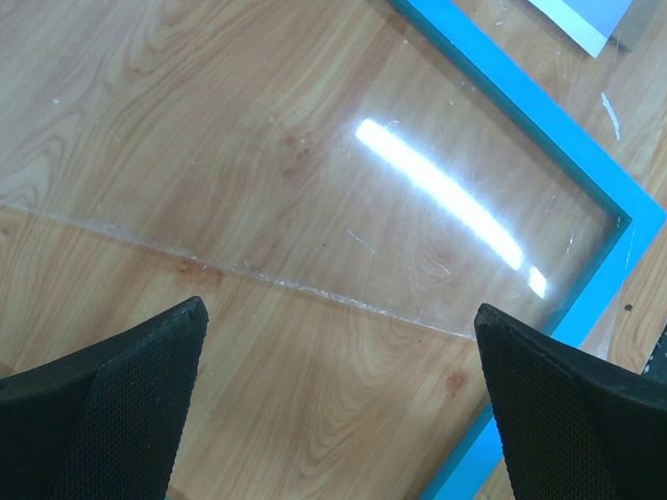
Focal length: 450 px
For this image, determine the depth of the spot at pixel (65, 420). About 0.077 m from the camera.
What's the 3D distance the spot at pixel (463, 451) to the spot at pixel (8, 79)? Around 0.327 m, point to point.
How far into the scene is the spot at pixel (463, 451), counting from the camera? 0.262 m.
What depth does the camera see the spot at pixel (483, 250) at? I'd estimate 0.282 m.
Find the real distance, not the image one, between the spot at pixel (25, 198) and the spot at pixel (483, 250). Somewhere around 0.263 m.
